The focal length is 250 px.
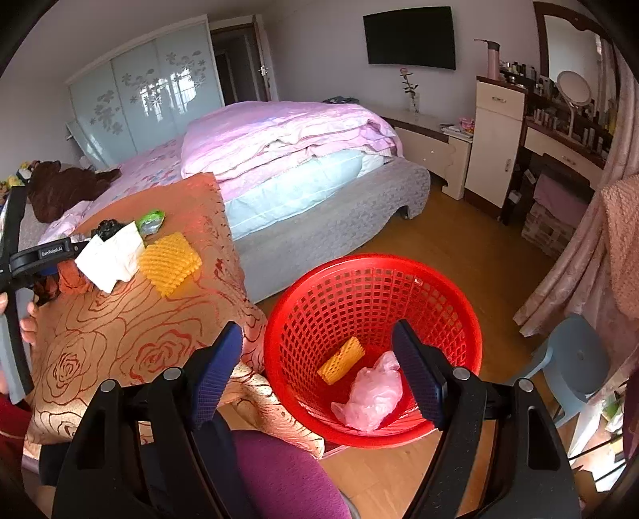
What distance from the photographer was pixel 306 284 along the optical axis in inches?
10.46

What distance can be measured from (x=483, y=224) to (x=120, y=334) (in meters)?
1.497

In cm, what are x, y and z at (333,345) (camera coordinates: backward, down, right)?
(-35.2, 12.3, 2.4)

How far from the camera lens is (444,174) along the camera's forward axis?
1330 mm

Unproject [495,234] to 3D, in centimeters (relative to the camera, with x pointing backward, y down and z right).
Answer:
(-106.5, -15.6, 95.7)

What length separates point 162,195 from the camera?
15.51 inches

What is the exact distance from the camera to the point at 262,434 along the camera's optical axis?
0.831ft

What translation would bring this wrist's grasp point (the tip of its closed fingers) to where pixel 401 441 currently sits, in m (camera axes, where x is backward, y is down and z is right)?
(-0.008, 0.094, 0.060)

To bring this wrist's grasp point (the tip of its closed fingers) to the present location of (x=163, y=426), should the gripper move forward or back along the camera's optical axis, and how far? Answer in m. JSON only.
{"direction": "back", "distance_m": 0.084}

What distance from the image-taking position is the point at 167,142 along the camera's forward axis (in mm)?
1805

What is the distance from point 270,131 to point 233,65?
3.446 metres

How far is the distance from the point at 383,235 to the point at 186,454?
1.161m

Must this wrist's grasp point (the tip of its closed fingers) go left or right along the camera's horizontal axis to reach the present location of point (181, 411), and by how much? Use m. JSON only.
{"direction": "left", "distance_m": 0.042}

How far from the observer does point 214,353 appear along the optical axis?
0.085 metres

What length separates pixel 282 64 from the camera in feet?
9.373

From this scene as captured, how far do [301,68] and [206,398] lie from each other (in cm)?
369.5

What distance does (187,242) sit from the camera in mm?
241

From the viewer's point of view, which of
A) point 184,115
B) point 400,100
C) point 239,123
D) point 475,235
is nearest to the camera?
point 239,123

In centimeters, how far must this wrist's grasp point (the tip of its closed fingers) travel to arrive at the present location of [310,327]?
17.2

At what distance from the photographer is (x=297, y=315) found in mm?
267

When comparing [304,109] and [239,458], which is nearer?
[239,458]

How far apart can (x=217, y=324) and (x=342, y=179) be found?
2.816 ft

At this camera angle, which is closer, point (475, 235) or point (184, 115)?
point (475, 235)

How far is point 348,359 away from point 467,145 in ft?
4.416

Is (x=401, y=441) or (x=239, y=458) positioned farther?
(x=239, y=458)

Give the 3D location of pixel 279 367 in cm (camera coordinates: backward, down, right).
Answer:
(-20.4, 9.3, -3.4)

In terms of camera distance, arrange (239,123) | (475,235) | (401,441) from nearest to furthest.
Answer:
(401,441) → (239,123) → (475,235)
